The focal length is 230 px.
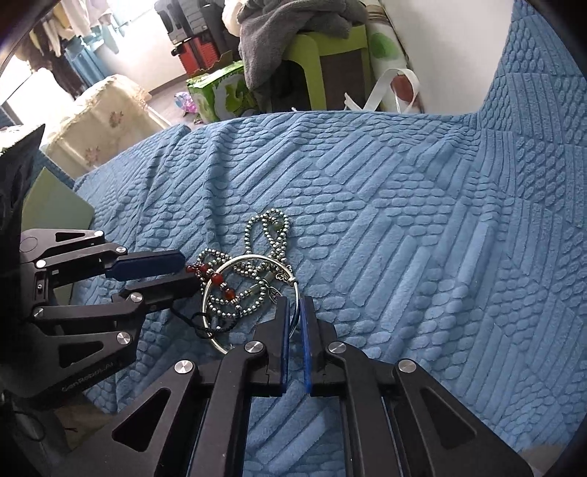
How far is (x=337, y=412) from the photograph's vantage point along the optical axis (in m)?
0.099

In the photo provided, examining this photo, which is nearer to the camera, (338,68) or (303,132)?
(303,132)

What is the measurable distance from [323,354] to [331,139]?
177mm

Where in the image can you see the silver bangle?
(253, 258)

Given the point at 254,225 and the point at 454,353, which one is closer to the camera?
the point at 454,353

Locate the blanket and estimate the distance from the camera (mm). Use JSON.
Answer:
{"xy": [403, 205], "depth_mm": 148}

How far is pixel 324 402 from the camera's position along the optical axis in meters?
0.103

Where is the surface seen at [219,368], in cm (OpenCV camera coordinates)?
(-2.4, 4.2, 6.5)

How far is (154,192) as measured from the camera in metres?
0.192

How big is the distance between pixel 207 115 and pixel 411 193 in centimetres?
65.3

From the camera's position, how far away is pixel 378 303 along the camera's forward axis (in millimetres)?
124

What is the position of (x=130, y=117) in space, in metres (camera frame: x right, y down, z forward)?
(-0.510, -0.405, 0.493)

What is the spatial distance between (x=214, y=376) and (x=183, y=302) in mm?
90

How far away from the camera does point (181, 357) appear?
12.4cm

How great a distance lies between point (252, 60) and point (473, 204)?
518 mm

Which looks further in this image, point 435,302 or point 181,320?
point 181,320

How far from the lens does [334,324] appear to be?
12.3cm

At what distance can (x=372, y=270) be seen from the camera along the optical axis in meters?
0.133

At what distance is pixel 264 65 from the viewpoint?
1.235 ft
